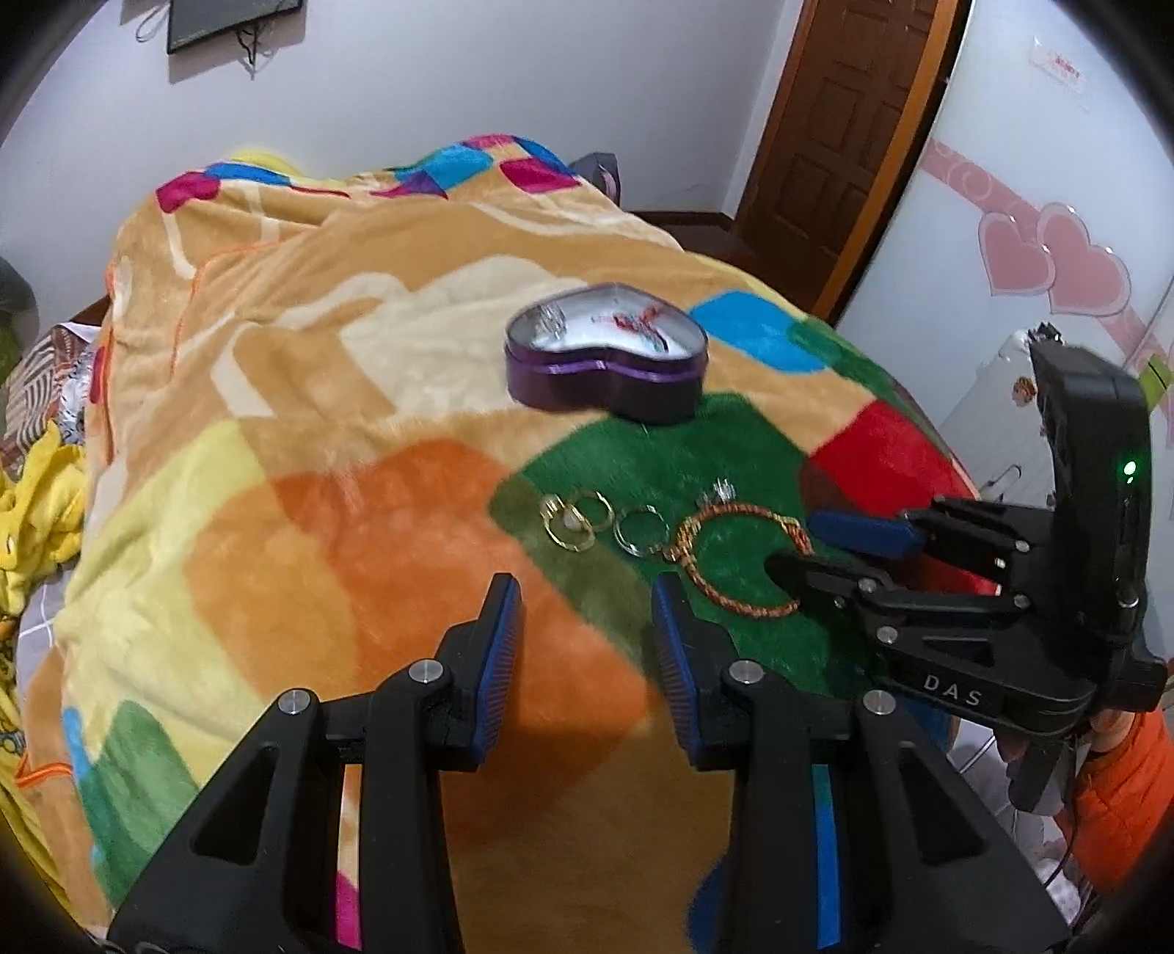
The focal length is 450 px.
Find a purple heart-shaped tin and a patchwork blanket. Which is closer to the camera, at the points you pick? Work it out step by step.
Purple heart-shaped tin: at (617, 349), depth ≈ 20.1 cm
Patchwork blanket: at (315, 461), depth ≈ 15.9 cm
Comparison: 15.9 < 20.1
Closer: patchwork blanket
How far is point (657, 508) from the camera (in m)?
0.190
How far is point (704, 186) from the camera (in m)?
1.828
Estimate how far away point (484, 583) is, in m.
0.135
